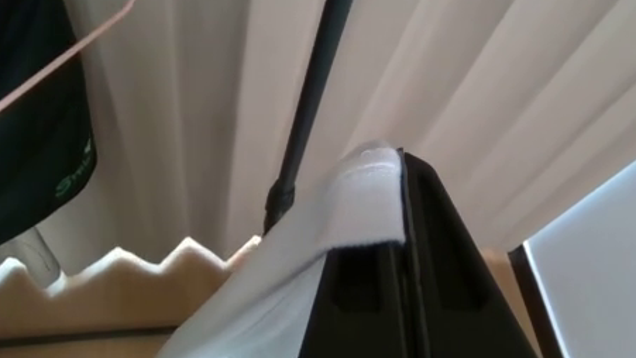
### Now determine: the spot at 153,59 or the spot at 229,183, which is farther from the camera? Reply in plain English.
It would be the spot at 229,183.

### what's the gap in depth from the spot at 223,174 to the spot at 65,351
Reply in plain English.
Close to 16.3 cm.

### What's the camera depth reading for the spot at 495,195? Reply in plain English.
It's about 123.3 cm away.

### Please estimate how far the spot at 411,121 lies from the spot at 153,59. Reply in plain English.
My estimate is 49.5 cm.

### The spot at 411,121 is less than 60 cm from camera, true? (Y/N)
N

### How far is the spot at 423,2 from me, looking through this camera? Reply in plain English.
67.7 cm, roughly.

